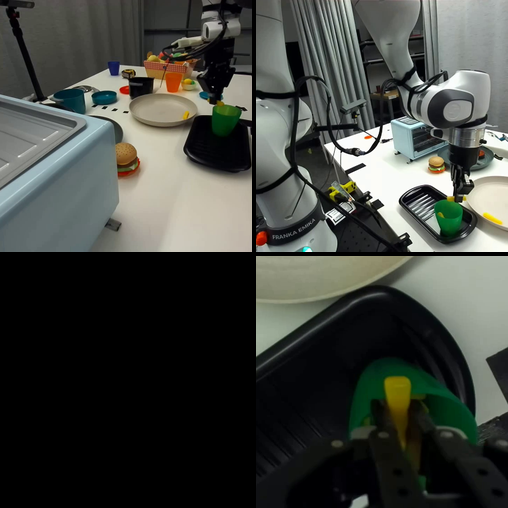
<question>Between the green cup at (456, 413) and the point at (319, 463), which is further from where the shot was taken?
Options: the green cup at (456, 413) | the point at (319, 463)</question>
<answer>the green cup at (456, 413)</answer>
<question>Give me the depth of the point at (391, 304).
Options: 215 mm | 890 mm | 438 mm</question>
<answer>215 mm</answer>
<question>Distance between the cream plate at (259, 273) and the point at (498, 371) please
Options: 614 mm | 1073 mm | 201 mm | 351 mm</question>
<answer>201 mm</answer>
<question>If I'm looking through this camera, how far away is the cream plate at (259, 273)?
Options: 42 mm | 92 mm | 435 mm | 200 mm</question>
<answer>200 mm</answer>
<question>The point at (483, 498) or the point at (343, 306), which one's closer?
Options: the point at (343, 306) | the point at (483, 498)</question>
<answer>the point at (483, 498)</answer>
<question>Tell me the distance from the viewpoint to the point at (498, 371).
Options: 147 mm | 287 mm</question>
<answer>287 mm</answer>
